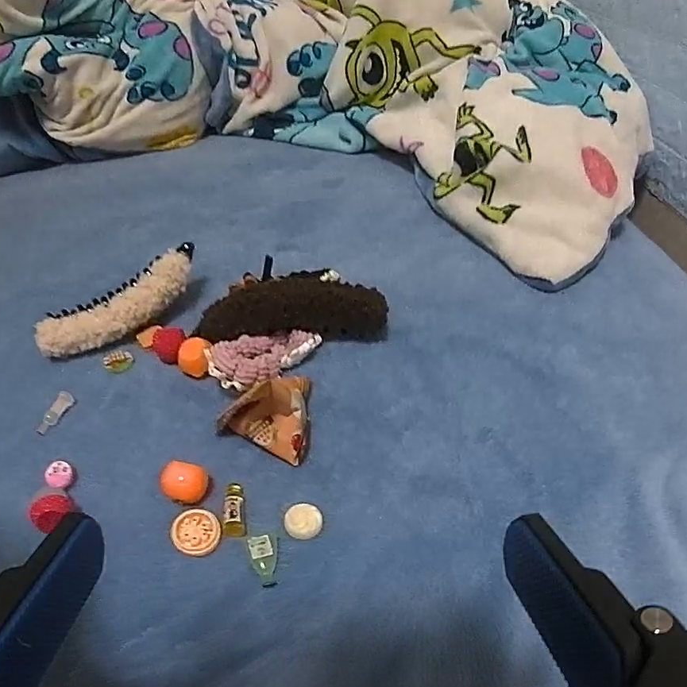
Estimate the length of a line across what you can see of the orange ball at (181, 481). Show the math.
Real size ≈ 2.6 cm
Edges: (159, 476), (207, 488)
Size in the image = √((207 - 159)² + (488 - 476)²) = 49 px
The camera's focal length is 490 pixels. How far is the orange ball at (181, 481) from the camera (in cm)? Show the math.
Distance from the camera = focal length × real size / size in the image = 490 × 2.6 / 49 = 26.0 cm
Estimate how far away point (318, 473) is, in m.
0.258
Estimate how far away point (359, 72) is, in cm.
57.8
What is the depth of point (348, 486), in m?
0.251
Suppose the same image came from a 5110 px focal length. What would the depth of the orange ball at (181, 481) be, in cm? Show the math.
Distance from the camera = focal length × real size / size in the image = 5110 × 2.6 / 49 = 271.1 cm
